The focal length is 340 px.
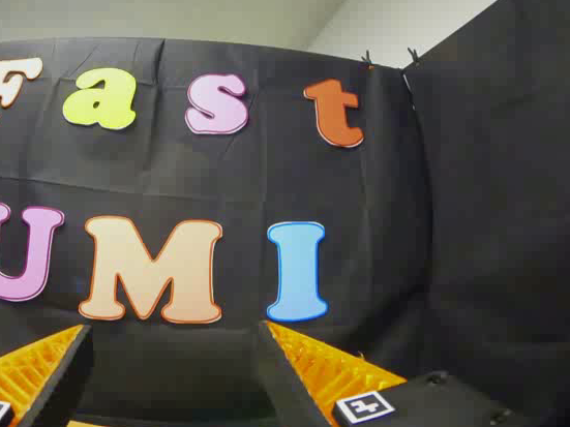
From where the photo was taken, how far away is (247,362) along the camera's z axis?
764 millimetres

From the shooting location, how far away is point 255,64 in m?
1.057

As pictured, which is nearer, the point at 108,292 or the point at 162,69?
the point at 108,292

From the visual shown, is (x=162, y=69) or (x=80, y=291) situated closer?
(x=80, y=291)

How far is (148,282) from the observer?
754 millimetres

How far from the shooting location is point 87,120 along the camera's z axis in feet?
2.693

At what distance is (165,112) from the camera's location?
907mm

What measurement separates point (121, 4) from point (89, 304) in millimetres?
2110

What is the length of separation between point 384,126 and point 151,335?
1022 millimetres

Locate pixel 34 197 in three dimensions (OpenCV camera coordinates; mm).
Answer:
(-643, -44, 714)

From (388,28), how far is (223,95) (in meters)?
1.253

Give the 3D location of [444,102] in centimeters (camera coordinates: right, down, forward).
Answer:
(61.4, -42.2, 108.8)

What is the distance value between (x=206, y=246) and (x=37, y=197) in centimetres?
47.6

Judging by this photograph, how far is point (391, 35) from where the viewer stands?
157.1 centimetres

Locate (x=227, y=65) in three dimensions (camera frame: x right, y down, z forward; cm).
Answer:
(-16.1, -55.5, 102.6)

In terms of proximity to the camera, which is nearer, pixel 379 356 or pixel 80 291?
pixel 80 291

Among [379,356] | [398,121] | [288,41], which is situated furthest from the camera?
[288,41]

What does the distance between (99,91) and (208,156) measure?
0.417 metres

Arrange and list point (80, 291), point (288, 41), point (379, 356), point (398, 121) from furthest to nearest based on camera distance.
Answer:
point (288, 41), point (398, 121), point (379, 356), point (80, 291)

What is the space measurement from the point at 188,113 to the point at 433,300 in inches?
39.25

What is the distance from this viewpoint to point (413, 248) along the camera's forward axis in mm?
1027

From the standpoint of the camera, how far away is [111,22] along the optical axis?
1771 mm

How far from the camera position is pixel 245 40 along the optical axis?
2.349 m
